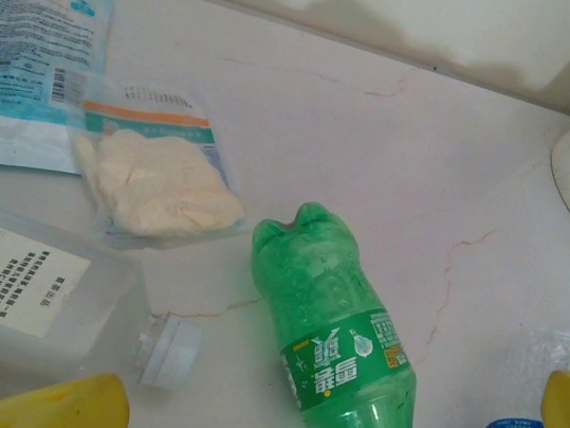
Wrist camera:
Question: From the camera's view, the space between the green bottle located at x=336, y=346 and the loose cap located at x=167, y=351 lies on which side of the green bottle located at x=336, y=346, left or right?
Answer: left

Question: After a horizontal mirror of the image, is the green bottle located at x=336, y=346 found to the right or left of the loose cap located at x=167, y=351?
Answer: left

